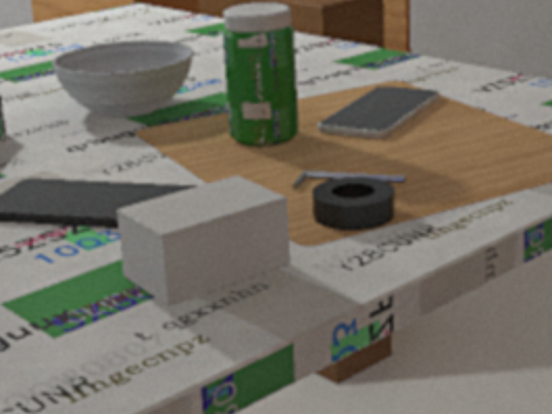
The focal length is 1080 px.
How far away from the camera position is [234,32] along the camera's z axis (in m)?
0.92

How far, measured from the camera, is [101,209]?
809mm

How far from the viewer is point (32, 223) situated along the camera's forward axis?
2.658 feet

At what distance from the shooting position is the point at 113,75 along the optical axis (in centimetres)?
100.8

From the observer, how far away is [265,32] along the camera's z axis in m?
0.91

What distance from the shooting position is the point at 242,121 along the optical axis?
3.088ft

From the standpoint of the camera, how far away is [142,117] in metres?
1.06

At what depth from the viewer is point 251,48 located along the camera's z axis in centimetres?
91.3

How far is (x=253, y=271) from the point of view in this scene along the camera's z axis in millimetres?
702
